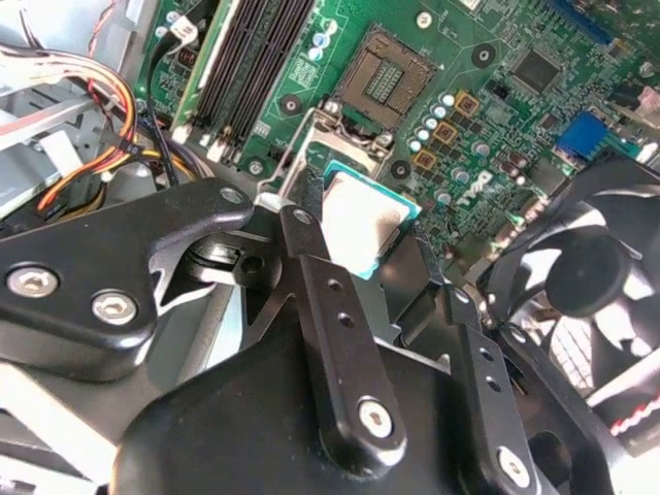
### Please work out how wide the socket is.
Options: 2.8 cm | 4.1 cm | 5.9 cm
4.1 cm

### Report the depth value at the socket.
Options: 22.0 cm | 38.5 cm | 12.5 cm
22.0 cm

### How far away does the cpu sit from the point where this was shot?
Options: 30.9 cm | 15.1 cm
15.1 cm

